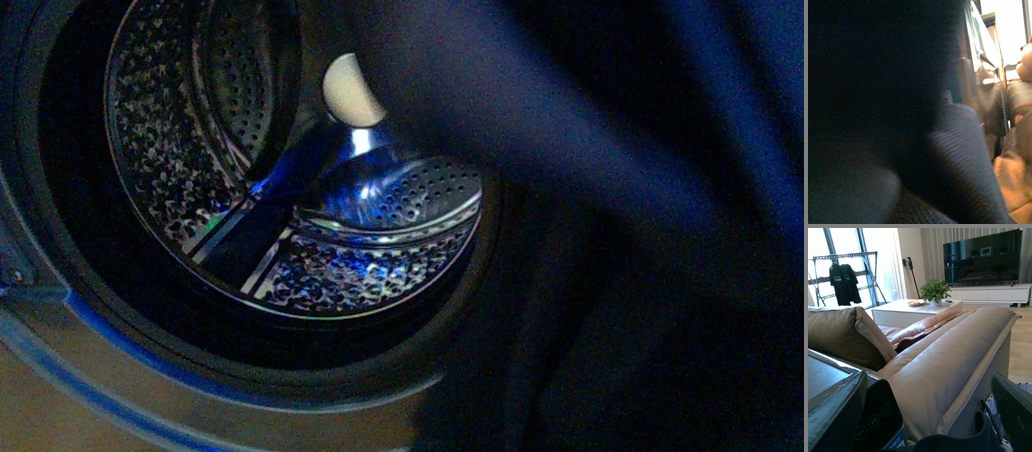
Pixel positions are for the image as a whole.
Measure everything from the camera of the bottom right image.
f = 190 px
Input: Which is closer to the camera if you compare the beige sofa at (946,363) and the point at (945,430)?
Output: point at (945,430)
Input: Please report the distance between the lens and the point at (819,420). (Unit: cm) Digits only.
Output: 6.1
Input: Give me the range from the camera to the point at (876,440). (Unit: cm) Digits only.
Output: 25.5
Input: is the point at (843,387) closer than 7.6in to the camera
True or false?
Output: true
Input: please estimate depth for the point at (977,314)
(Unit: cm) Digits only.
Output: 97.8
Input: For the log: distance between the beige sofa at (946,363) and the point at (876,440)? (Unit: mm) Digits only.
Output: 356
